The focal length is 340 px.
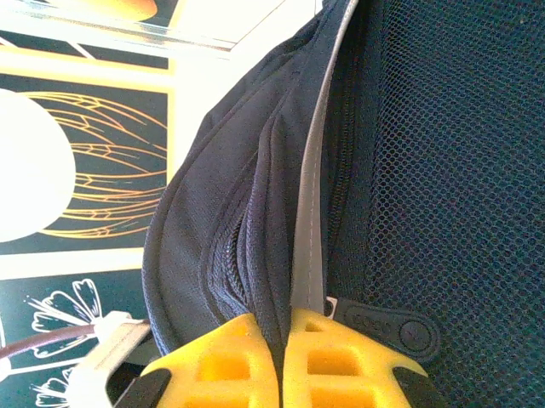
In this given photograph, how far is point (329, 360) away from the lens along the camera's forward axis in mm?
70

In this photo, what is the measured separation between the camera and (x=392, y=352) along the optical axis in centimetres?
6.7

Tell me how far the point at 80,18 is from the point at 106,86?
11.0 cm

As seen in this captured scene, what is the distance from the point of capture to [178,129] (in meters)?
0.67

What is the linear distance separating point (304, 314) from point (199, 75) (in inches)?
26.32

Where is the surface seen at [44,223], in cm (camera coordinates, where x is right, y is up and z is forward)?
(-41.0, -3.0, 60.0)

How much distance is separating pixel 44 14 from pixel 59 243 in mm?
384

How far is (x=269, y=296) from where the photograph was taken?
0.275 ft

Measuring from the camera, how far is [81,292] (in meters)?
0.64

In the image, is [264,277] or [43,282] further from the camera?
[43,282]

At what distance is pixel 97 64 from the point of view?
1.959 feet

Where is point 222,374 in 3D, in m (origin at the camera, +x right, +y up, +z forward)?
(-0.011, -0.036, 0.071)

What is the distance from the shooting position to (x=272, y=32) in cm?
46.7

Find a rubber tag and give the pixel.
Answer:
(387,328)

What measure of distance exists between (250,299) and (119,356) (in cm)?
11.6

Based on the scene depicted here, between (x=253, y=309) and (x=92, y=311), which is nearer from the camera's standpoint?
(x=253, y=309)

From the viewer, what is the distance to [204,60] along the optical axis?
657 mm
